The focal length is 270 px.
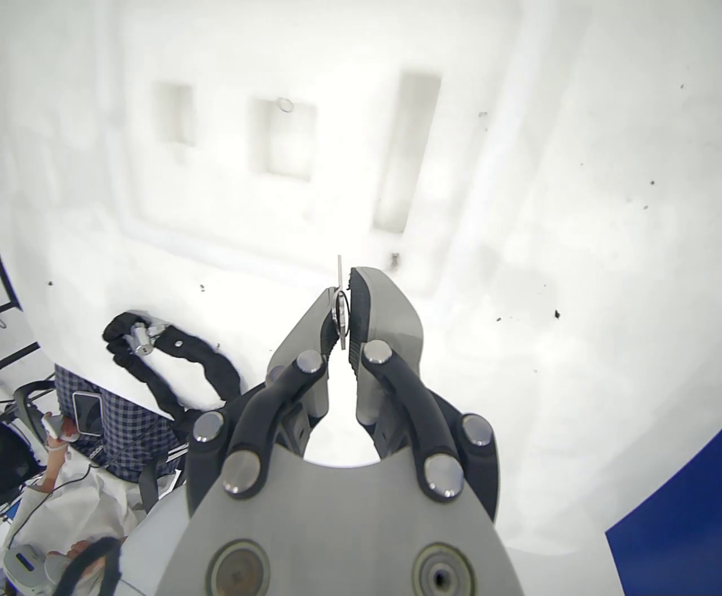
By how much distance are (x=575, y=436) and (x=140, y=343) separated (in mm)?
488

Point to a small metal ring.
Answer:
[285, 105]

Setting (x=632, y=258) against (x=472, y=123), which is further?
(x=632, y=258)

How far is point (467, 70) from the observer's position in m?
0.141

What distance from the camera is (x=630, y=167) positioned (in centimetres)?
15.7

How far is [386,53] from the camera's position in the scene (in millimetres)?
150

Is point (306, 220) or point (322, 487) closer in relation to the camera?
point (322, 487)

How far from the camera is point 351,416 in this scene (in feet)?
1.066

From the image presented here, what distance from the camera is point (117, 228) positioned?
30.7cm

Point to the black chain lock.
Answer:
(192, 350)

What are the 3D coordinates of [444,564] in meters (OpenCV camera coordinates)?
(0.017, 0.052, 0.046)

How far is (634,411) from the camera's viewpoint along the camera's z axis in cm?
21.8

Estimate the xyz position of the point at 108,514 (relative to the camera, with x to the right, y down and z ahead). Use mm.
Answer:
(-678, 637, 670)

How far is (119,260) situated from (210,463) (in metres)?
0.379

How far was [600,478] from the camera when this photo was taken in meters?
0.254

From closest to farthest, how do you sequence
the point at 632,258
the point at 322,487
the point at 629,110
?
1. the point at 322,487
2. the point at 629,110
3. the point at 632,258

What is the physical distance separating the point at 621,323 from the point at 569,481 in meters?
0.200

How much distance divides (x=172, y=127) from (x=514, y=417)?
15.82 inches

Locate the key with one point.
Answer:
(338, 305)

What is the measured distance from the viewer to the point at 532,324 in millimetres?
217
